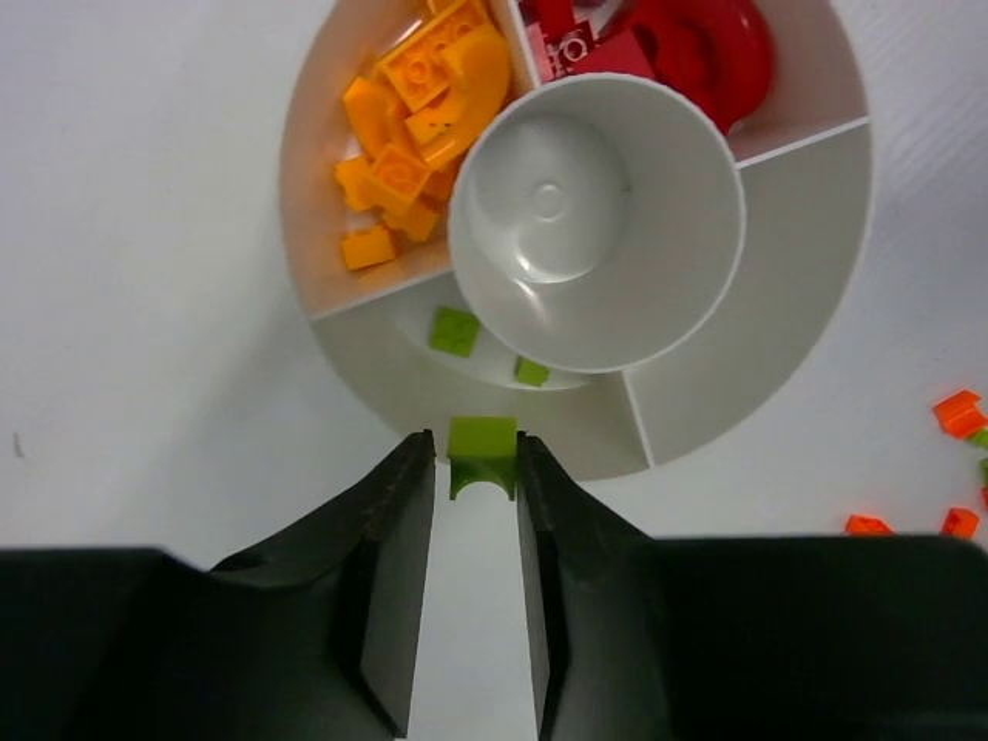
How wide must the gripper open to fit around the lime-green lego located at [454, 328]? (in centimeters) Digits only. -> 1.6
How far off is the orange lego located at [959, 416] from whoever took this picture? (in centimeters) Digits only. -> 27.2
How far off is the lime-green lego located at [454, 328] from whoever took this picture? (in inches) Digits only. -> 8.9
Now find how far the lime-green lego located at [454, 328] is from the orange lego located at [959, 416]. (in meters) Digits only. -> 0.233
